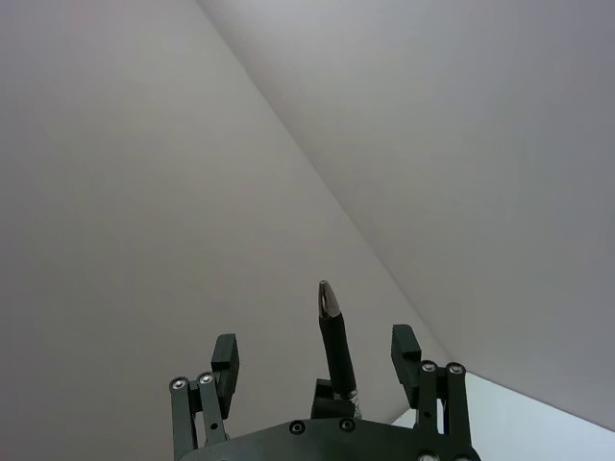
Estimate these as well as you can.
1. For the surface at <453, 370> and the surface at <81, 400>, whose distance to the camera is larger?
The surface at <81, 400>
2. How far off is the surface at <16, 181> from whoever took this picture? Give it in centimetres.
57.9 cm
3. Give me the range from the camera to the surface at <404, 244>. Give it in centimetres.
61.8 cm
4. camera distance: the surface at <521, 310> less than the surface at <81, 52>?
Yep
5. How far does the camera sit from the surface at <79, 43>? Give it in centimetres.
62.0 cm
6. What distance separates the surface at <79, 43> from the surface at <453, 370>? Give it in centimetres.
73.7 cm
